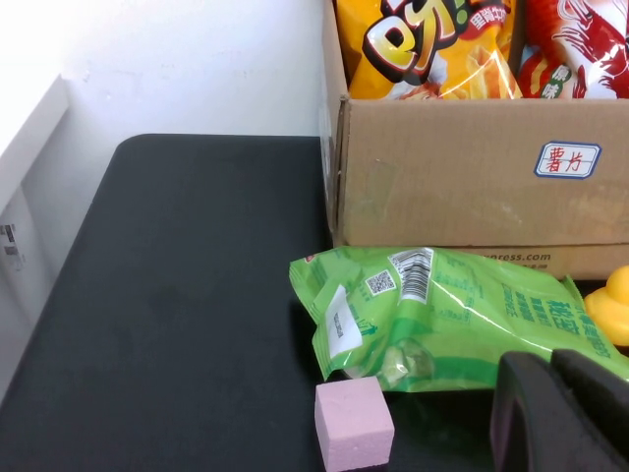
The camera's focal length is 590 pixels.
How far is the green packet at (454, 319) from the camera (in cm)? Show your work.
Real size ≈ 17.0 cm
Edge pixels: (312, 319), (591, 319)
Size in pixels = 591 − 312 = 279 px
Depth = focal length × real size ÷ size in pixels = 590 × 17.0 ÷ 279 = 35.9 cm
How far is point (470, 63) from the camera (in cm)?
44.2
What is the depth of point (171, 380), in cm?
38.4
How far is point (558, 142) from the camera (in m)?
0.372
